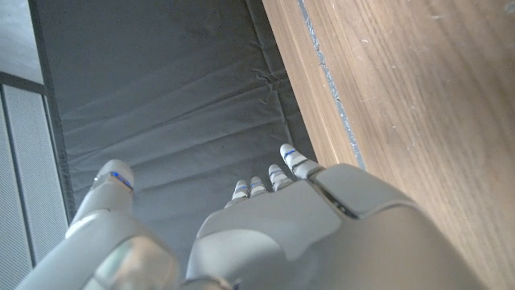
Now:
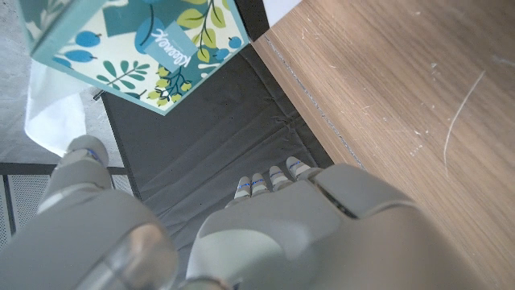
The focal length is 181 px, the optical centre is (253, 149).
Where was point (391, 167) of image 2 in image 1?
[424, 152]
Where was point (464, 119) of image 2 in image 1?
out of view
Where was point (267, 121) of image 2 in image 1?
[246, 72]
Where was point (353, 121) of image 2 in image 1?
[382, 58]
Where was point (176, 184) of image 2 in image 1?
[114, 121]
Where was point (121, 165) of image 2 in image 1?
[39, 80]
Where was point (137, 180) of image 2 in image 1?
[58, 103]
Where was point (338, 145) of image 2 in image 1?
[328, 116]
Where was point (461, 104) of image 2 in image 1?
out of view
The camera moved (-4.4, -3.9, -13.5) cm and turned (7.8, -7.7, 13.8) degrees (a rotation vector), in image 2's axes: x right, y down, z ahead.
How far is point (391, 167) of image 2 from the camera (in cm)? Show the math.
Same point in image 1: (424, 152)
Lens distortion: small
With the camera's turn undone = (424, 152) rotated by (-7.8, 7.7, -13.8) degrees = (474, 128)
Shift in x = 474 − 391 = 83 px
Pixels from centre = 474 − 253 = 221 px
Depth = (focal length × move right − pixels from centre × move ahead) ÷ shift = (181 × (-4.4) − 221 × (-13.5)) ÷ 83 = (-796.4 − (-2983.5)) ÷ 83 = 2187.1 ÷ 83 = 26.4 cm
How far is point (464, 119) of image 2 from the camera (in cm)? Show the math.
Same point in image 1: out of view, so can't triangulate
Estimated depth ≈ 12.7 cm
